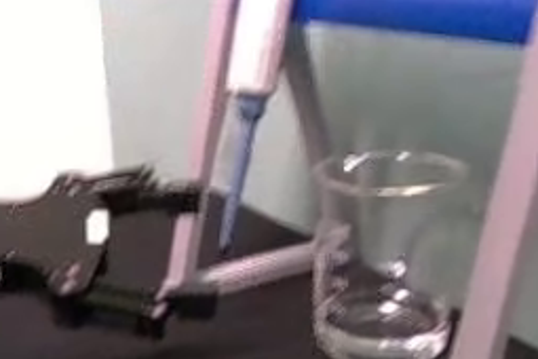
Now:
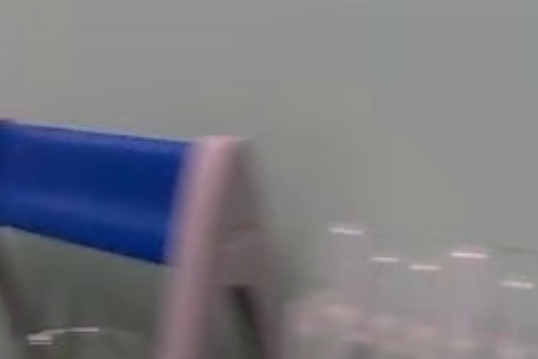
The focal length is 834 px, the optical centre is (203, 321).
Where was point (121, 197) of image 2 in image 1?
out of view
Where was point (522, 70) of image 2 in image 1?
out of view
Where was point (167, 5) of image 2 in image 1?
out of view
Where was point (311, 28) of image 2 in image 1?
out of view
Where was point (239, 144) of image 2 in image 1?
out of view
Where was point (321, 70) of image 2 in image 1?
out of view
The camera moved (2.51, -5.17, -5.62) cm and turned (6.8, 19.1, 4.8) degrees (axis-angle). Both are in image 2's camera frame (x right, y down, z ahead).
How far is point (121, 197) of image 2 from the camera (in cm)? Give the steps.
In image 1: out of view, so can't triangulate
Depth by eye ≈ 48.2 cm
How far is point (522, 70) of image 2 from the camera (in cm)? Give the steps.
In image 1: out of view, so can't triangulate
Depth by eye ≈ 40.3 cm
